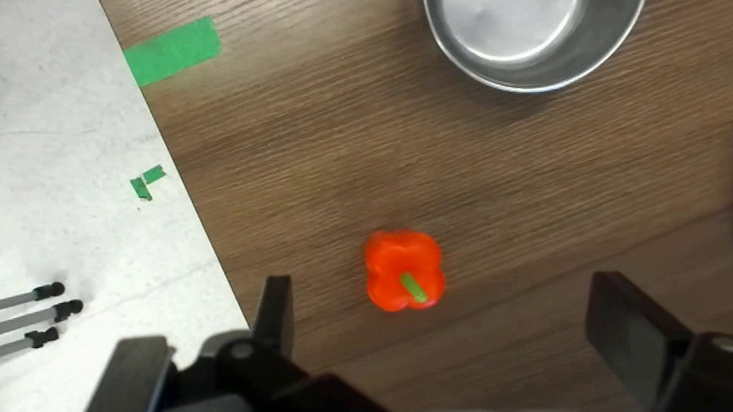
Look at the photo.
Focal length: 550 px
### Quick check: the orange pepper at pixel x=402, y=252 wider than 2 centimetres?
Yes

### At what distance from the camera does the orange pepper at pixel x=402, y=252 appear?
I'd say 32.9 centimetres.

